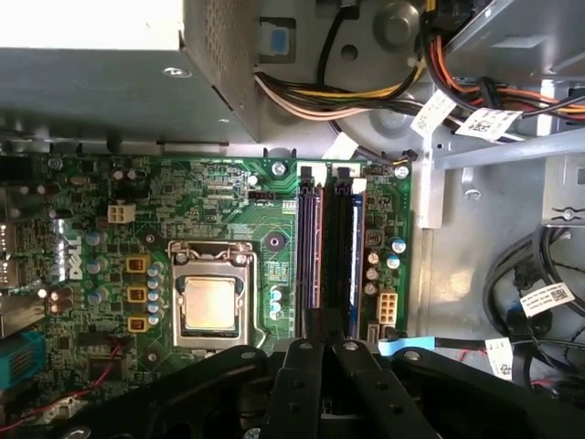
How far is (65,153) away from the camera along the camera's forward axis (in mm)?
216

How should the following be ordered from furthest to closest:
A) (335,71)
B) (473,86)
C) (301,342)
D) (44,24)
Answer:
(335,71) > (473,86) > (301,342) > (44,24)

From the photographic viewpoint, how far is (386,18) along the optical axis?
215 millimetres

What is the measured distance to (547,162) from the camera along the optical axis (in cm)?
17.2

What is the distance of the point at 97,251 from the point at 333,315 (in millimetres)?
154

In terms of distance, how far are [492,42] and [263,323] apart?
0.187 m

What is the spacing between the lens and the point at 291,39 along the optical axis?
21.5 cm

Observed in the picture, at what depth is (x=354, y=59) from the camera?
0.713 feet

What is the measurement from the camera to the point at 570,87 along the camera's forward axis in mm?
213

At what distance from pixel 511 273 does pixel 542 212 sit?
0.077m

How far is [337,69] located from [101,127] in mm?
136

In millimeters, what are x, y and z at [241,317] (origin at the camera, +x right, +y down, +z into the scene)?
(-31, 57, 218)

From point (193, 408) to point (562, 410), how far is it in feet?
0.287

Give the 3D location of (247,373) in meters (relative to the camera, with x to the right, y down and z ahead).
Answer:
(-0.013, 0.044, 0.105)

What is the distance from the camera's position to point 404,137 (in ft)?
0.729

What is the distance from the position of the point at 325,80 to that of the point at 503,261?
160mm

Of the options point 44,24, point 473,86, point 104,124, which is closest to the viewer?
point 44,24

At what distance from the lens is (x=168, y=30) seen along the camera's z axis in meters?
0.069

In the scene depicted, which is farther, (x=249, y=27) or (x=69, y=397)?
(x=69, y=397)

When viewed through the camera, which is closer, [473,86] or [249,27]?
[249,27]

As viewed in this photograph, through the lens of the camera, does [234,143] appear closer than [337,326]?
No

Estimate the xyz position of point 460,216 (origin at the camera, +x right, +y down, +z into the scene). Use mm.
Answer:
(109, -5, 234)

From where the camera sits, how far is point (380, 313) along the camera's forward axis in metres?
0.211
